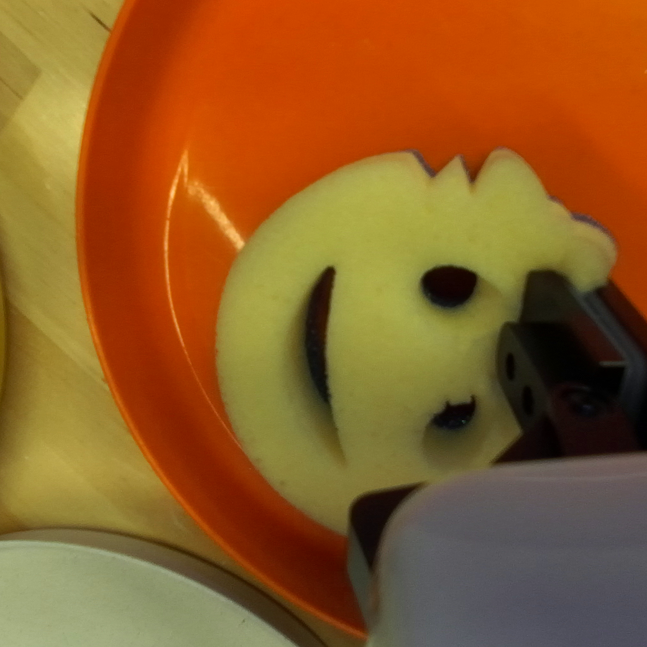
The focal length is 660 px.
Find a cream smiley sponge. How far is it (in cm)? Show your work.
Position in the image: (373, 291)
Endpoints: (262, 473), (531, 169)
Span in pixels = √((531 − 262)² + (473 − 169)²) = 406 px
Actual span ≈ 10.6 cm
Distance from the camera = focal length × actual span / span in pixels = 660 × 10.6 / 406 = 17.2 cm
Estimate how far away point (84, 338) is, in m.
0.228
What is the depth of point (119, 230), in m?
0.196
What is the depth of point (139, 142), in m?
0.191
